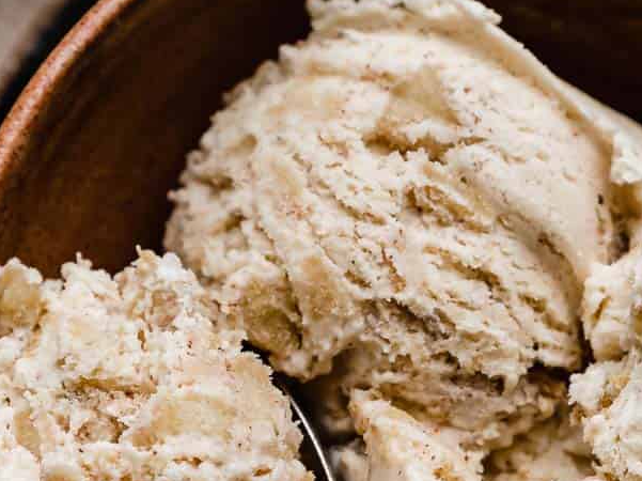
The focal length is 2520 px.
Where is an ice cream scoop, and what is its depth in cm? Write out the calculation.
Position in the image: (412, 210)
Endpoints: (210, 129), (583, 280)
Size in pixels = sqrt((583 - 210)**2 + (280 - 129)**2) = 402 px
True size ~ 5.2 cm
Depth = focal length * true size / size in pixels = 2520 * 5.2 / 402 = 32.6 cm
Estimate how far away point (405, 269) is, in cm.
32.1
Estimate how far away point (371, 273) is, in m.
0.320
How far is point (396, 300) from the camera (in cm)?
32.0
